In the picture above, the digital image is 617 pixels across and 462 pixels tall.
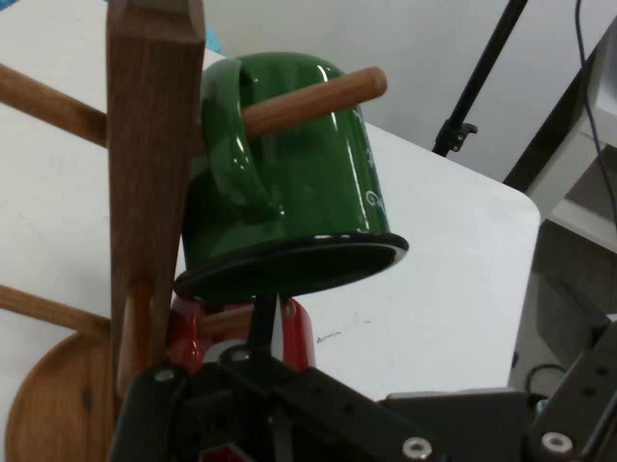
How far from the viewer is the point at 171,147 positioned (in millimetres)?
161

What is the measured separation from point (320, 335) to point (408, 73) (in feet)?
2.242

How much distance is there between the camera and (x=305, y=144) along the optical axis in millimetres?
191

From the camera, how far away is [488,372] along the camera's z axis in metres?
0.469

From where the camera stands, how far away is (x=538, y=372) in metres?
1.124

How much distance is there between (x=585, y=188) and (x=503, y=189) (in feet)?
2.171

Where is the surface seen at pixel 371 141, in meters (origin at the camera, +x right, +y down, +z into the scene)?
(0.065, -0.093, 0.608)

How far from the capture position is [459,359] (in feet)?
1.543

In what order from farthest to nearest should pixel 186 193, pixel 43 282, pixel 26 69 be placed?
pixel 26 69, pixel 43 282, pixel 186 193

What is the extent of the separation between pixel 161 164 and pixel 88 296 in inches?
11.60

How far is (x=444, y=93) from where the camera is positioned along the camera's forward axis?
3.336 ft

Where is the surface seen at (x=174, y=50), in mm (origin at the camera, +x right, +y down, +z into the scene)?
(-31, -42, 136)

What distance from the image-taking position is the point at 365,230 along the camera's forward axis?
19.3 cm

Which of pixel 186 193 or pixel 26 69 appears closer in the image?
pixel 186 193

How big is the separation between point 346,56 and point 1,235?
0.735 meters

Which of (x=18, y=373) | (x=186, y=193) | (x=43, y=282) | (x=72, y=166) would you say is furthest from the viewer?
(x=72, y=166)

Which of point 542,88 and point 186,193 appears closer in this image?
point 186,193

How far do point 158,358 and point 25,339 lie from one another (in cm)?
18.2

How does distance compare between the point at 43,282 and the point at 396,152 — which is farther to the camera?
the point at 396,152

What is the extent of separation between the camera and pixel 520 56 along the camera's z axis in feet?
3.005

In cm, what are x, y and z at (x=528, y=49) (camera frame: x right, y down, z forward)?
(33.7, -27.8, 90.4)

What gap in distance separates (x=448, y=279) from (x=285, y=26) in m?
0.685

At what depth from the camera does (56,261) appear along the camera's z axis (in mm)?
438
